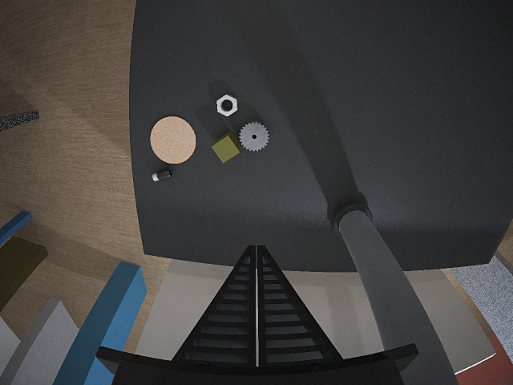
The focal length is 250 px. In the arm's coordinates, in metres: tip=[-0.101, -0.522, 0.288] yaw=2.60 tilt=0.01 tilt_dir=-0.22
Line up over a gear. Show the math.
Gear: pixel (252, 139)
Where the gripper would land: (257, 139)
Gap right in the picture ≈ -0.008 m
Gap up in the picture ≈ -0.001 m
Picture right, in the arm's axes = (cos(yaw), sin(yaw)) = (cos(2.60), sin(2.60)) = (-0.857, 0.516)
Picture up, in the arm's axes = (-sin(yaw), cos(yaw)) = (-0.516, -0.857)
Move = gap right * picture right + gap up * picture up = -0.008 * (-0.857, 0.516) + (-0.001) * (-0.516, -0.857) = (0.007, -0.003) m
New position = tip + move = (-0.101, -0.522) + (0.007, -0.003) = (-0.094, -0.525) m
Distance to move = sqrt(0.007^2 + (-0.003)^2) = 0.008 m
Already lined up (within 0.02 m)? 0.008 < 0.02, so yes
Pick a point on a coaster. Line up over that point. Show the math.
Coaster: pixel (173, 139)
Where the gripper would land: (257, 139)
Gap right in the picture ≈ -0.153 m
Gap up in the picture ≈ 0.000 m
Picture right, in the arm's axes = (cos(yaw), sin(yaw)) = (cos(2.60), sin(2.60)) = (-0.857, 0.516)
Picture up, in the arm's axes = (-sin(yaw), cos(yaw)) = (-0.516, -0.857)
Move = gap right * picture right + gap up * picture up = -0.153 * (-0.857, 0.516) + 0.000 * (-0.516, -0.857) = (0.131, -0.079) m
New position = tip + move = (-0.101, -0.522) + (0.131, -0.079) = (0.030, -0.601) m
Distance to move = sqrt(0.131^2 + (-0.079)^2) = 0.153 m
Already lined up (within 0.02 m)? 0.153 >= 0.02, so no
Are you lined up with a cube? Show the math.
Cube: pixel (226, 147)
Where the gripper would land: (257, 139)
Gap right in the picture ≈ -0.051 m
Gap up in the picture ≈ -0.010 m
Picture right, in the arm's axes = (cos(yaw), sin(yaw)) = (cos(2.60), sin(2.60)) = (-0.857, 0.516)
Picture up, in the arm's axes = (-sin(yaw), cos(yaw)) = (-0.516, -0.857)
Move = gap right * picture right + gap up * picture up = -0.051 * (-0.857, 0.516) + (-0.010) * (-0.516, -0.857) = (0.049, -0.018) m
New position = tip + move = (-0.101, -0.522) + (0.049, -0.018) = (-0.052, -0.540) m
Distance to move = sqrt(0.049^2 + (-0.018)^2) = 0.052 m
Lined up (within 0.02 m)? 0.052 >= 0.02, so no
